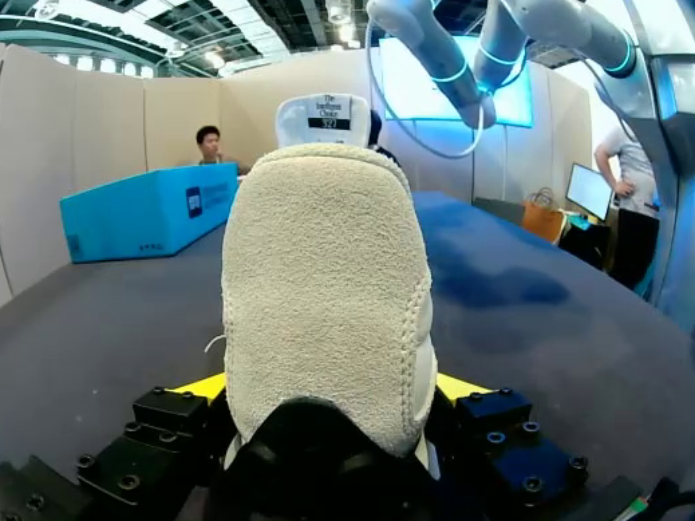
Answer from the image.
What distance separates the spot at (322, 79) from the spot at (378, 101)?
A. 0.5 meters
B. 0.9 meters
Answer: A.
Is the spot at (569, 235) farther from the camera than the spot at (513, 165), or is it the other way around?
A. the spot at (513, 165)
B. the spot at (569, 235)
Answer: A.
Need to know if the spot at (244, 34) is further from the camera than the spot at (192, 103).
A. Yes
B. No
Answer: A.
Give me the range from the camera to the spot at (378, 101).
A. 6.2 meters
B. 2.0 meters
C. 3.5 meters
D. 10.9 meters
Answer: B.
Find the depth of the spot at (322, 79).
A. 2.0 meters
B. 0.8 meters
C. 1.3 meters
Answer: A.
